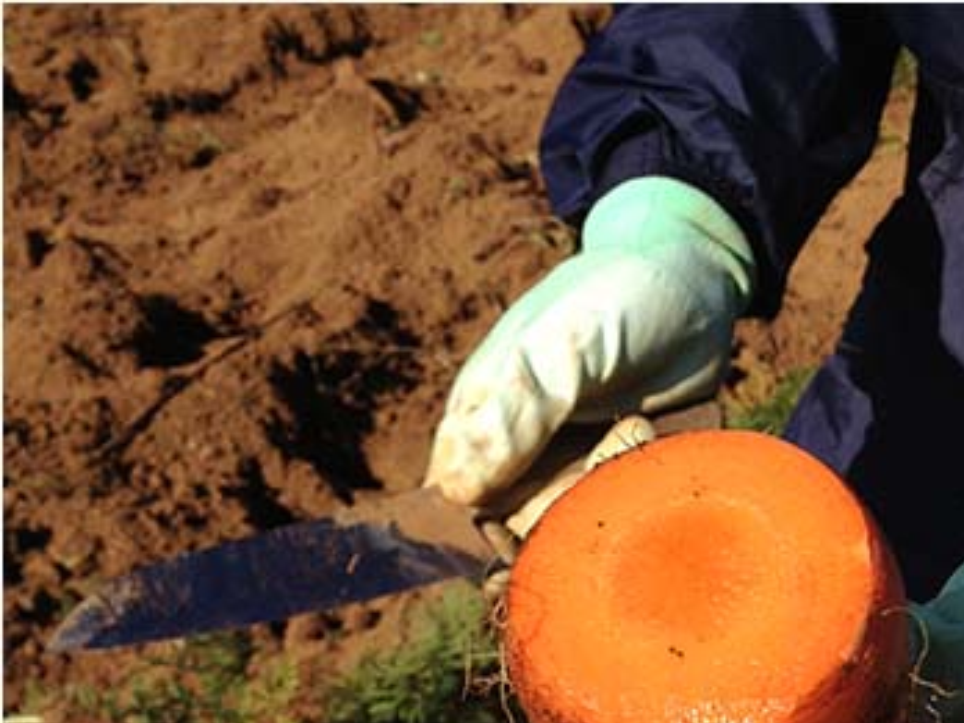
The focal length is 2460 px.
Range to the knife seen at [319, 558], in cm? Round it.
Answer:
70
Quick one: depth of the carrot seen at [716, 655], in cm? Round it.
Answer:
45
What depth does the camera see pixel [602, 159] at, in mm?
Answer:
748
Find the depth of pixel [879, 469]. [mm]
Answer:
792
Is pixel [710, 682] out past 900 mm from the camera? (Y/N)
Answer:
N
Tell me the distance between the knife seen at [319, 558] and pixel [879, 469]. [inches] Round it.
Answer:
7
